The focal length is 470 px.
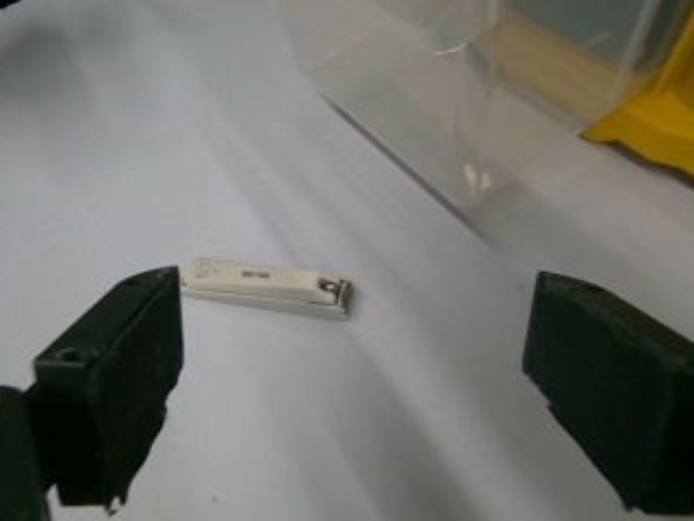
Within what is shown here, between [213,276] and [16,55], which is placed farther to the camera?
[16,55]

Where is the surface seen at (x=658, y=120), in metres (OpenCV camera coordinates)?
(0.111, -0.050, 0.178)

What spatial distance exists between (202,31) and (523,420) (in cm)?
28.3

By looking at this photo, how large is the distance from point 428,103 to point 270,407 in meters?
0.11

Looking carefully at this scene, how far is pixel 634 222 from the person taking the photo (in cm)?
18.2

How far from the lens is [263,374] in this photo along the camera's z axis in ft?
0.54

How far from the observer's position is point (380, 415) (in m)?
0.15

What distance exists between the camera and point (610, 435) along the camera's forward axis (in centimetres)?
8.0

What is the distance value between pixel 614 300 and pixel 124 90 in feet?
0.91

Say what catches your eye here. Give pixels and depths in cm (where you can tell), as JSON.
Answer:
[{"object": "yellow organizer", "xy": [682, 140], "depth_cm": 17.4}, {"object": "small white nail clipper", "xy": [267, 287], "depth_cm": 17.1}, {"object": "clear drawer", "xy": [434, 98]}]

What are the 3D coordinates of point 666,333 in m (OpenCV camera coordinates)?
(0.049, 0.011, 0.077)

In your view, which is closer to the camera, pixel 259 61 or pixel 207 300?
pixel 207 300

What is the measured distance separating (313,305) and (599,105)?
122 millimetres

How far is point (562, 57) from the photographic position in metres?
0.14

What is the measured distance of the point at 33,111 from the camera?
0.885 ft

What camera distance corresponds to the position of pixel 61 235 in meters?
0.21

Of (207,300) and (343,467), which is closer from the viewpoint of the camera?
(343,467)

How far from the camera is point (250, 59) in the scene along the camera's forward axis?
10.60 inches
